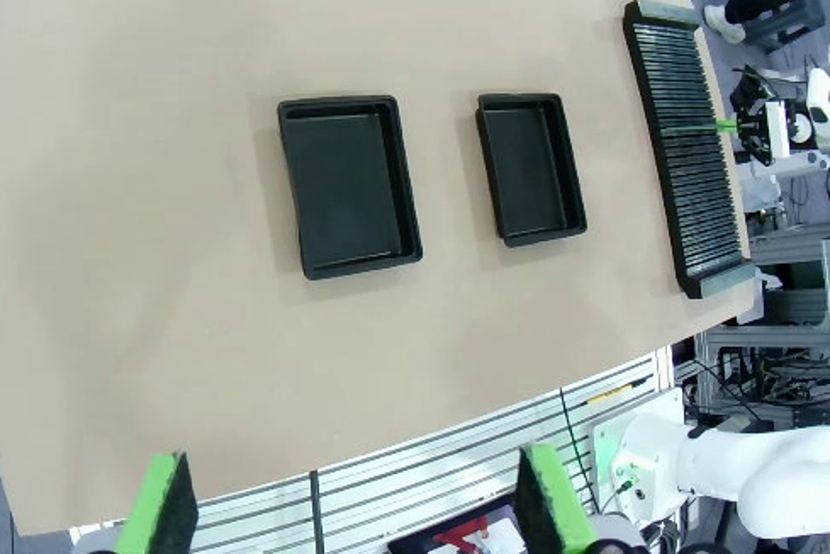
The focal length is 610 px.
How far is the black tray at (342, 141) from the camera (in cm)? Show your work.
Physical size ≈ 18.8 cm
Opposite edges: (336, 99), (364, 270)
Size in pixels = √((364 - 336)² + (270 - 99)²) = 173 px
Distance from the camera = focal length · physical size / size in pixels = 610 · 18.8 / 173 = 66.3 cm
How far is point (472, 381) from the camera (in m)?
0.724
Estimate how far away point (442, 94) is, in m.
0.727
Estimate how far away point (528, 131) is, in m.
0.775
